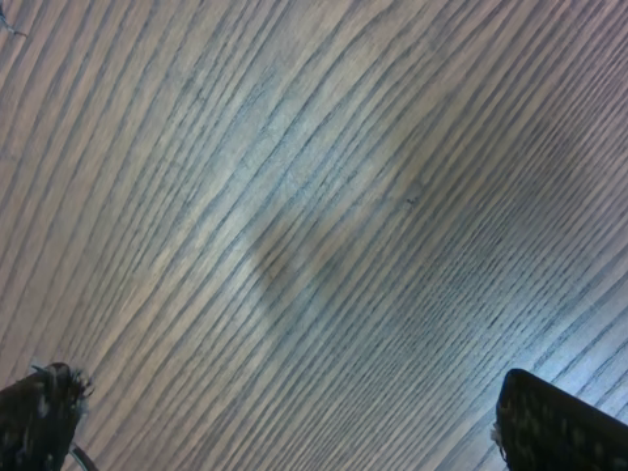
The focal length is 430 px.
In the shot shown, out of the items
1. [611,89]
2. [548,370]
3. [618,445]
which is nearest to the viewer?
[618,445]

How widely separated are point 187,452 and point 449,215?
18.0 cm

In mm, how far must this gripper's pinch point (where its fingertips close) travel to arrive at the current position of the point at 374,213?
110

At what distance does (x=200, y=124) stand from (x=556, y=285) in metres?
0.172

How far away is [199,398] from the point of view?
216 millimetres

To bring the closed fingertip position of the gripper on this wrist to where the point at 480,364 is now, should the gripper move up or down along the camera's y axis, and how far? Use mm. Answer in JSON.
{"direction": "down", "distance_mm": 24}

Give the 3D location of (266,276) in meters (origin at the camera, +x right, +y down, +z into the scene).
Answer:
(-0.023, 0.020, 0.201)

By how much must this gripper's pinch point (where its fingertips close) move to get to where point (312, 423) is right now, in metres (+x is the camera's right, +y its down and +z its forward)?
(0.003, 0.059, 0.116)

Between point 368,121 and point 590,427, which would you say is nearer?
point 590,427

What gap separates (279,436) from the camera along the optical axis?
214mm

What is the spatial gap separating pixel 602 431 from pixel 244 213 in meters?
0.156

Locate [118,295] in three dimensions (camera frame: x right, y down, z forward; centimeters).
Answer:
(-10.0, 3.0, 21.2)

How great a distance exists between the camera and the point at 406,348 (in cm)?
19.8

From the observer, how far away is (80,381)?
0.733 ft

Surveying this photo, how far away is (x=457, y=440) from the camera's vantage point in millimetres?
203

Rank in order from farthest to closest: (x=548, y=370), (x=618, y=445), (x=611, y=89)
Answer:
(x=548, y=370), (x=611, y=89), (x=618, y=445)

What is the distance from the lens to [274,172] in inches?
7.58

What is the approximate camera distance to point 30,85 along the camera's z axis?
20.0 centimetres

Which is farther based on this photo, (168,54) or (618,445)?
(168,54)

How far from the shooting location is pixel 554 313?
188mm

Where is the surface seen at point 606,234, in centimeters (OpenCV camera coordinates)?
(12.1, 0.0, 18.0)

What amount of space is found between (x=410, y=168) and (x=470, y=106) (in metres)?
0.034

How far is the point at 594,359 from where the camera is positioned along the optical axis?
189 mm

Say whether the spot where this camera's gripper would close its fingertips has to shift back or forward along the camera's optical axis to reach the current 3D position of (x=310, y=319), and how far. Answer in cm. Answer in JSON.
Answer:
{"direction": "forward", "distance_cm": 10.7}

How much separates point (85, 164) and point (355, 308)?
0.148m

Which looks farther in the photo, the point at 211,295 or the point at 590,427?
the point at 211,295

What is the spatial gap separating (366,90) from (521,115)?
6.4cm
